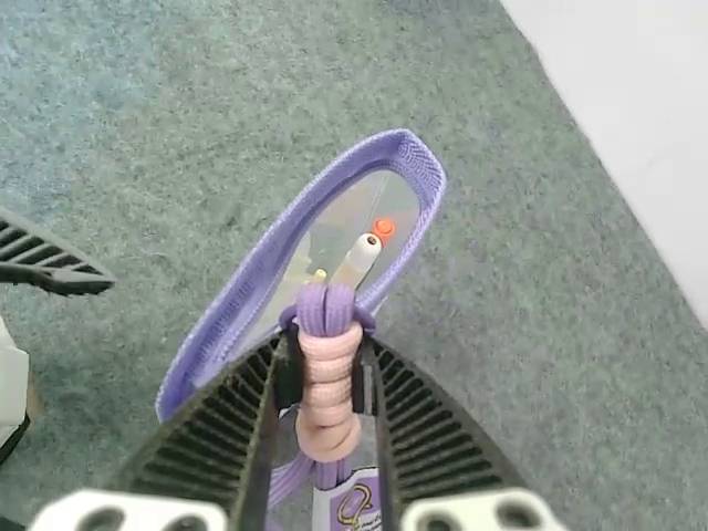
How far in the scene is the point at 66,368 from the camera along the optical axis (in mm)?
304

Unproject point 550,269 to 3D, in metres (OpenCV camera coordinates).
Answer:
(0.161, 0.003, 0.432)

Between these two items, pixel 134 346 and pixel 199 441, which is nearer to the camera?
pixel 199 441

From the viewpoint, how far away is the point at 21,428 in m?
0.290

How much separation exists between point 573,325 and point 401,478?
14.80 inches

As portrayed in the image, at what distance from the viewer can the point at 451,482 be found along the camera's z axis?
0.084 m

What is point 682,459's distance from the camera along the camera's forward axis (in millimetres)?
412

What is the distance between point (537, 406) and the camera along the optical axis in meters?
0.388

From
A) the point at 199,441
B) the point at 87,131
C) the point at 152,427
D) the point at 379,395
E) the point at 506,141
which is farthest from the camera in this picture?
the point at 506,141

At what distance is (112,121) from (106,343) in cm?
15.9

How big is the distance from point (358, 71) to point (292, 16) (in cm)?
7.3

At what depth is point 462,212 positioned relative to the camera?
423 millimetres

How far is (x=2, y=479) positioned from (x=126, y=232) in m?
0.160

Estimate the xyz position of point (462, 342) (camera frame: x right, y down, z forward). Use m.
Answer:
(0.076, 0.059, 0.386)

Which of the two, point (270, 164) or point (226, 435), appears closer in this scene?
point (226, 435)

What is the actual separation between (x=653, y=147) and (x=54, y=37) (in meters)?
0.493

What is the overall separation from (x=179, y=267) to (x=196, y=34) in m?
0.193

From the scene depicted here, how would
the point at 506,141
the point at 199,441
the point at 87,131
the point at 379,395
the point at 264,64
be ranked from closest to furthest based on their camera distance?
the point at 199,441 < the point at 379,395 < the point at 87,131 < the point at 264,64 < the point at 506,141

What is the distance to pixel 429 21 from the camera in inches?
18.78

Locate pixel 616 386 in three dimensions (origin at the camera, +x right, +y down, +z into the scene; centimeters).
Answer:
(20.9, 10.0, 41.6)

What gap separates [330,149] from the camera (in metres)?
0.404

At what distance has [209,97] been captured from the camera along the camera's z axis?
1.262 ft

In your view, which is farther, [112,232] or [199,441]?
[112,232]
